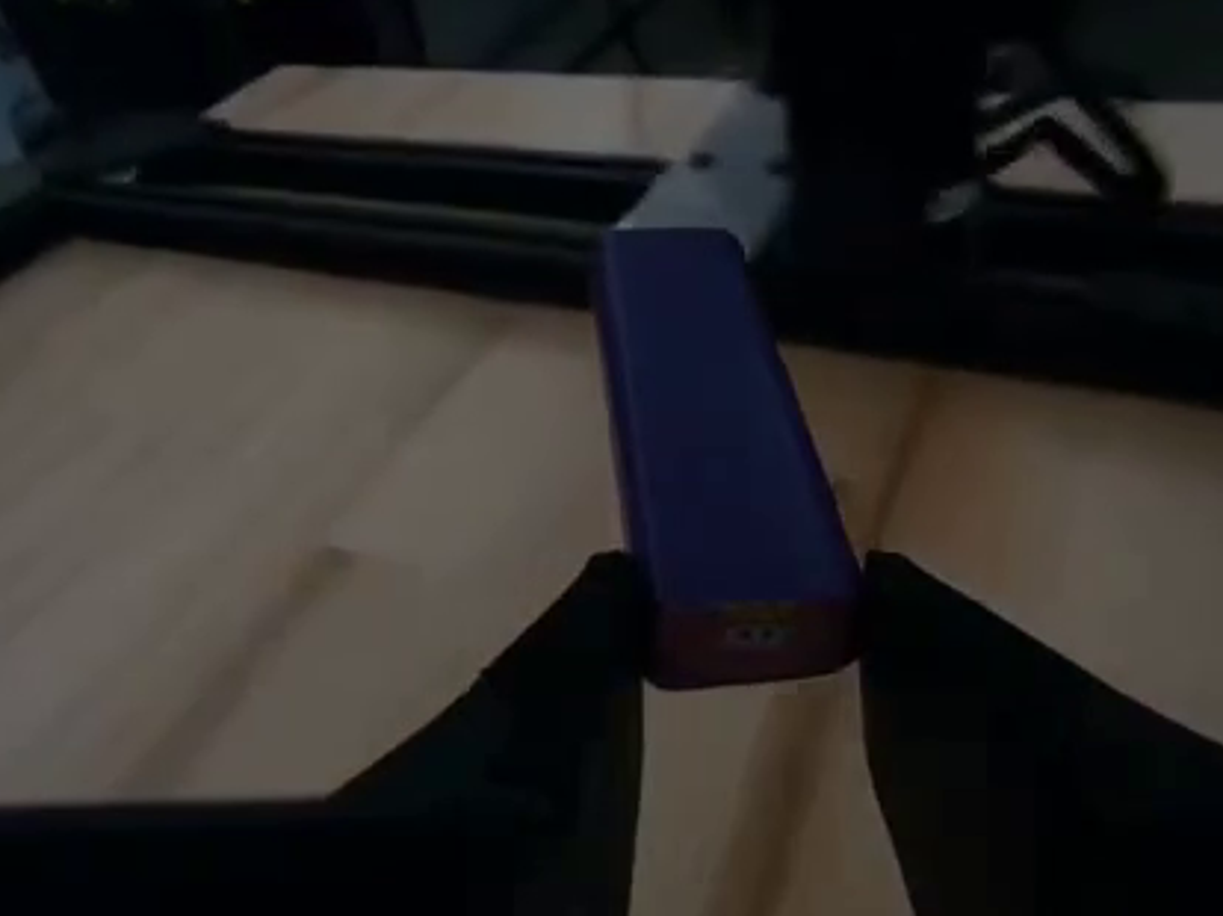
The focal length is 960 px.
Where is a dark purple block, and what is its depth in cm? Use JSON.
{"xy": [731, 512], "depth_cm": 10.7}
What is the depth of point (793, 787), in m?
0.193
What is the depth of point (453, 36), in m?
2.849
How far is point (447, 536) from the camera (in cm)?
26.2
